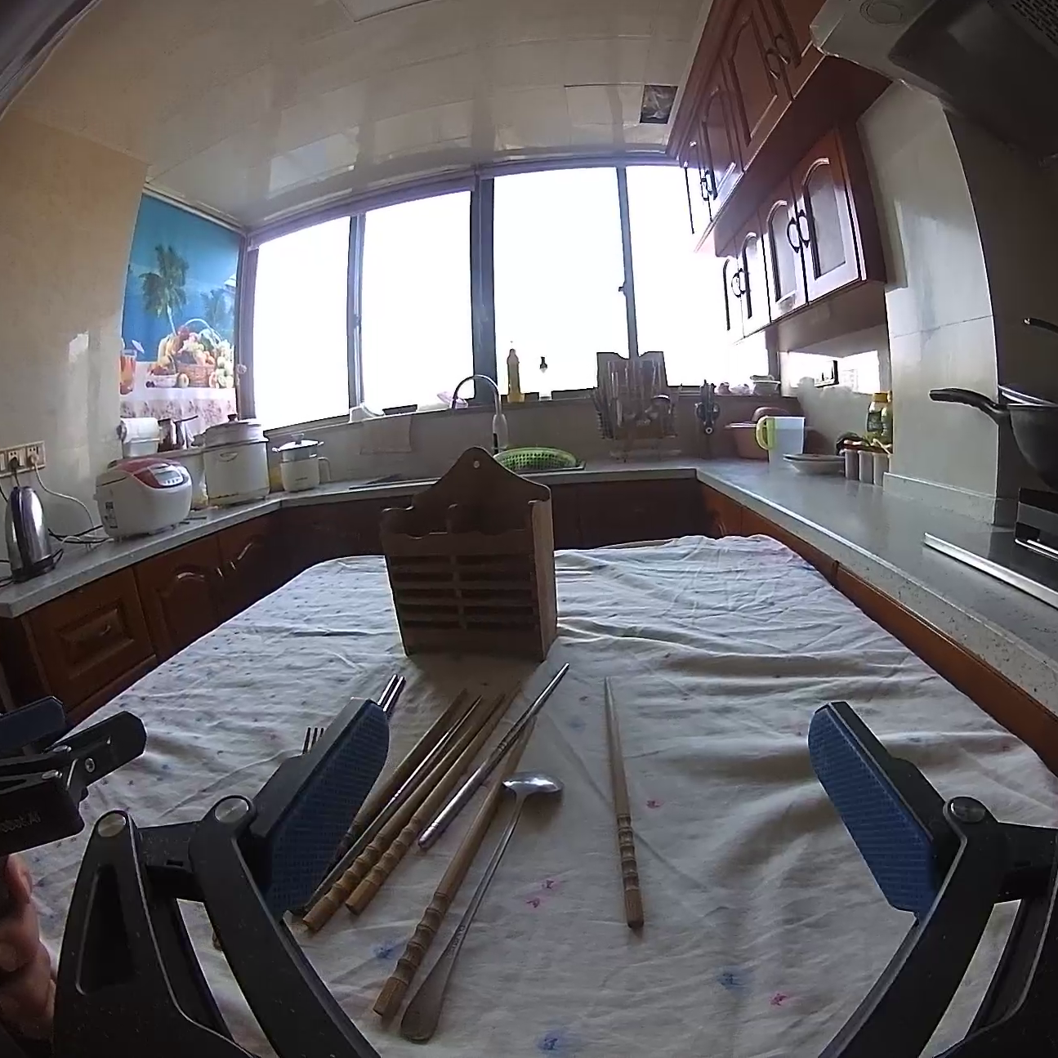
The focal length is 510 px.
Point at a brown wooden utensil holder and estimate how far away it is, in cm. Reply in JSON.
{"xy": [471, 568], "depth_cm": 42.2}
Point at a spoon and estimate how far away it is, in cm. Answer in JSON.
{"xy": [496, 862], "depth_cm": 21.1}
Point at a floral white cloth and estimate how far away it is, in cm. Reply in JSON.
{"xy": [749, 649], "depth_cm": 42.4}
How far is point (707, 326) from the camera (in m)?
2.052
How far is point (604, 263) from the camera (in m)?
1.995
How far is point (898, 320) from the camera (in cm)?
80.8
